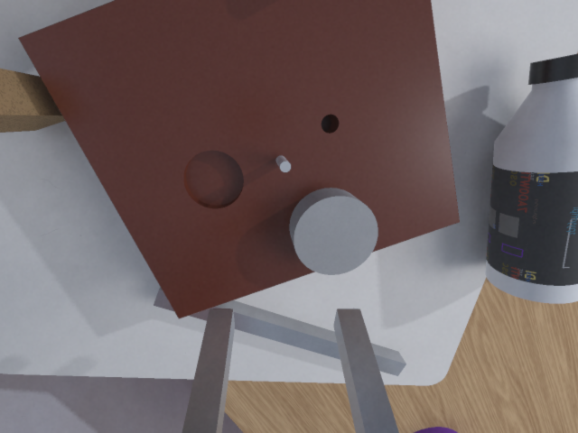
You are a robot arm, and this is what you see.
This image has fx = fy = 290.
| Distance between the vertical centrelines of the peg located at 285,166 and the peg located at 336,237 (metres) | 0.051 m |
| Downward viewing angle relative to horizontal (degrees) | 70 deg |
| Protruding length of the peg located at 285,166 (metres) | 0.024 m |
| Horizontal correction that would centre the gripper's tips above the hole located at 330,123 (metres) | 0.089 m |
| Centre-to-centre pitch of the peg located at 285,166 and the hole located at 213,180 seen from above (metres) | 0.041 m |
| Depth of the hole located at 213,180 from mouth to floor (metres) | 0.007 m |
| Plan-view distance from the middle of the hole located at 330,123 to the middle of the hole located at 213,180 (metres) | 0.074 m |
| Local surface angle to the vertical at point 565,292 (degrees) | 79 deg |
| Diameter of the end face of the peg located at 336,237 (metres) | 0.049 m |
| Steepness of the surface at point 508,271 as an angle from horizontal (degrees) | 73 deg |
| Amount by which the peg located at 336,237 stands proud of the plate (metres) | 0.020 m |
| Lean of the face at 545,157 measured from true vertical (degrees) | 41 deg |
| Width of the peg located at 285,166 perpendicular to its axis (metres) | 0.006 m |
